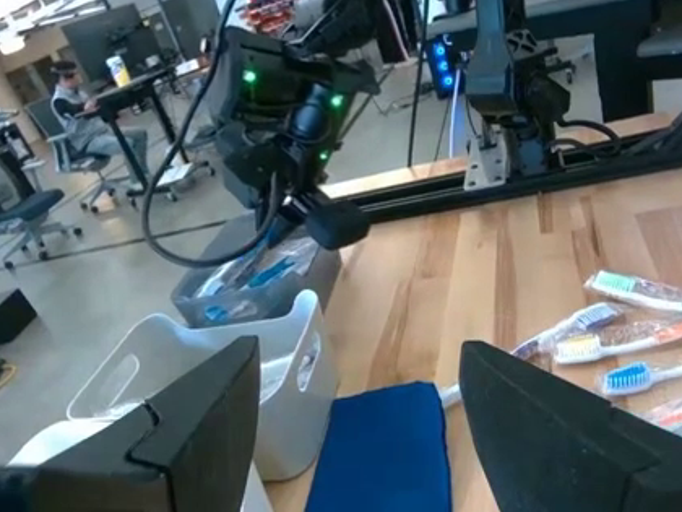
Taking depth into account, pixel (125,90) and the bin located at (268,267) are 3.732 m apart.
Comparing pixel (648,242) with the bin located at (268,267), the object at greater depth is the bin located at (268,267).
The distance between the lens and pixel (231,496) is 0.083 m.
The estimated distance from pixel (231,496) to pixel (582,473) is 0.052 m.
Pixel (564,17) appears at a camera distance of 0.830 m.
Of pixel (304,163) and pixel (125,90), the one sitting further away is pixel (125,90).
